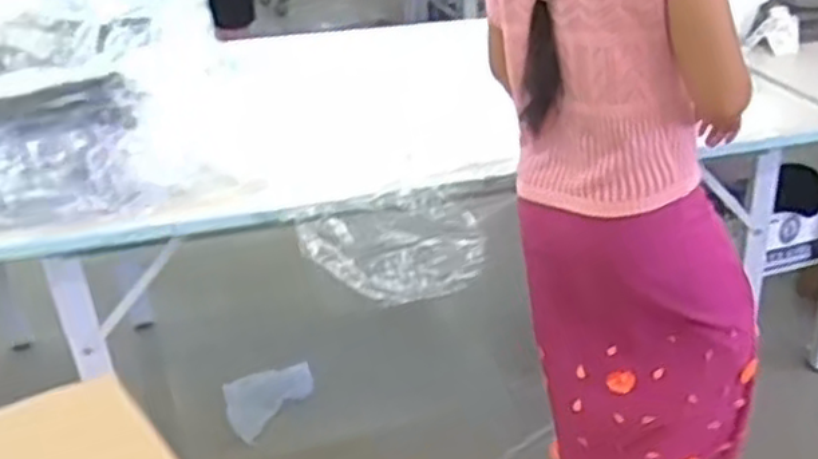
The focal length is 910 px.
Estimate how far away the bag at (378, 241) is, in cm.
164.3
